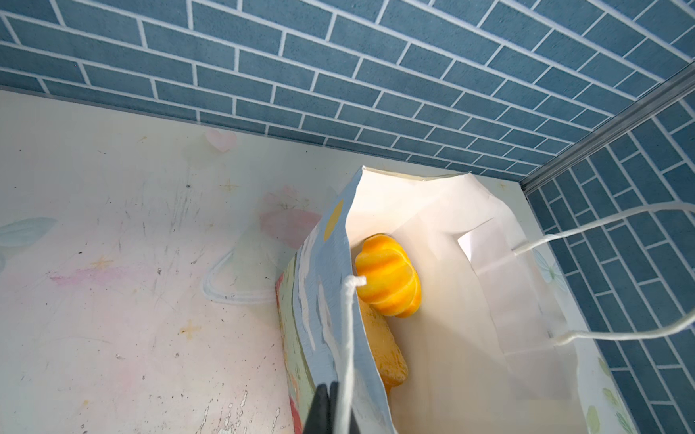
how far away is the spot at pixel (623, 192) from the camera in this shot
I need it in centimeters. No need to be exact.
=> approximately 68cm
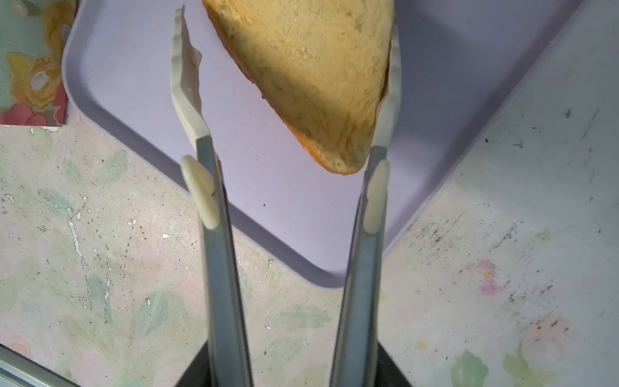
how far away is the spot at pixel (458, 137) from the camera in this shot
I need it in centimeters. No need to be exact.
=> approximately 20cm
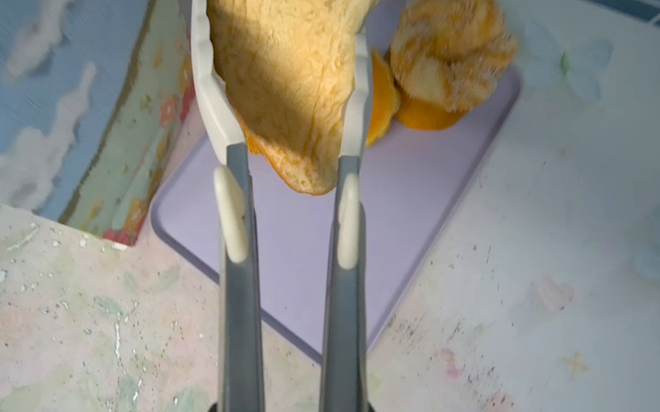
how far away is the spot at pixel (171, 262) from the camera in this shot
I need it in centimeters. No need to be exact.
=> approximately 37cm
